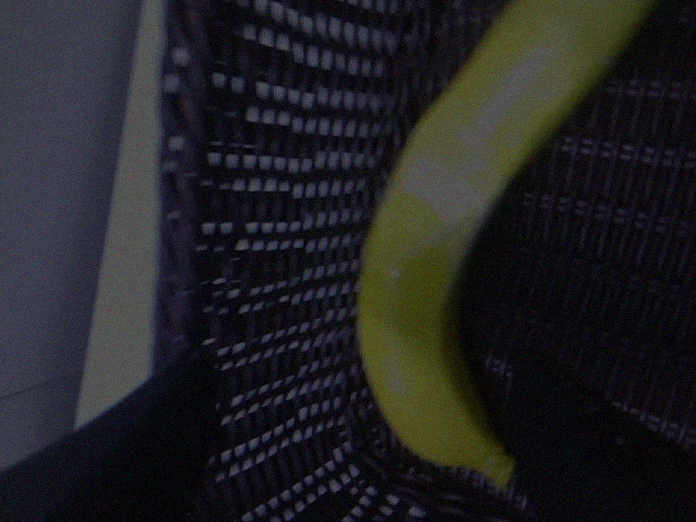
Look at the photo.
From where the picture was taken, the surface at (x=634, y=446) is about 78 millimetres away.
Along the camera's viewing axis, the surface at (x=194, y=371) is 106 millimetres out.
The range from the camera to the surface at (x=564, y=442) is 90 millimetres.
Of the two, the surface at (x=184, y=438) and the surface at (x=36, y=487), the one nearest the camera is the surface at (x=36, y=487).
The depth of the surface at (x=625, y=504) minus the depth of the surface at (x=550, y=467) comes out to -26 millimetres.
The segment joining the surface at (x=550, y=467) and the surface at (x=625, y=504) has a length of 27 millimetres.
